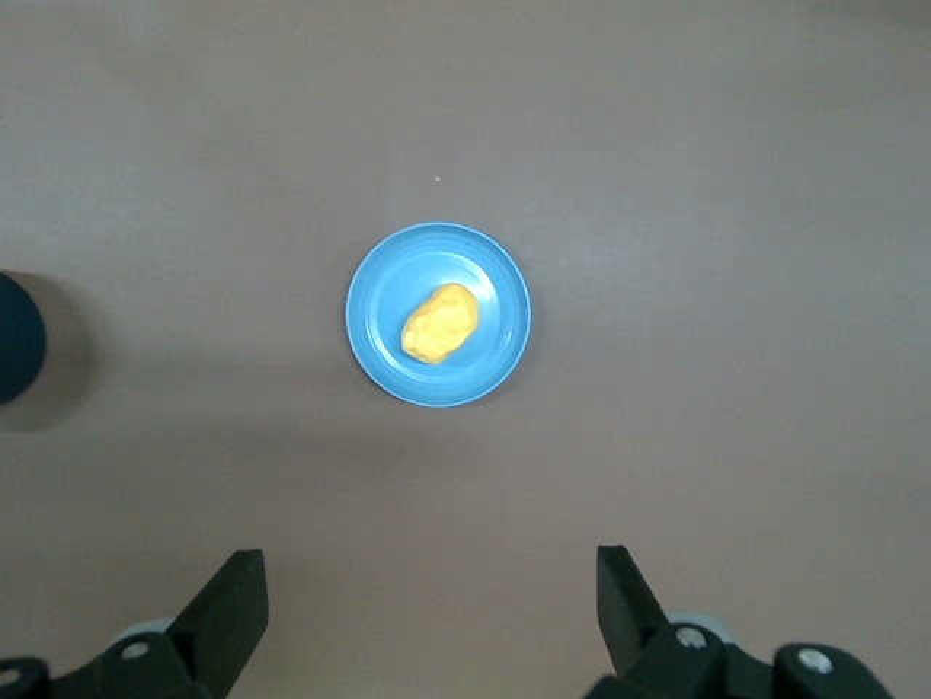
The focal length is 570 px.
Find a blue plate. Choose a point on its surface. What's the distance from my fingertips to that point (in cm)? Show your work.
Where the fingertips would meet: pixel (432, 556), depth ≈ 16.4 cm
Blue plate: pixel (428, 255), depth ≈ 62.0 cm
Forward = object depth - fingertip depth = 62.0 - 16.4 = 45.6 cm
Right of the fingertips ≈ -3.4 cm
Down from the fingertips ≈ -16.5 cm
Total distance = sqrt(forward^2 + right^2 + down^2) = sqrt(45.6^2 + (-3.4)^2 + (-16.5)^2) = 48.6 cm
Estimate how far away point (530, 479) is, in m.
0.649
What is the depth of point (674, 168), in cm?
62.2
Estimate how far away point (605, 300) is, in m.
0.633
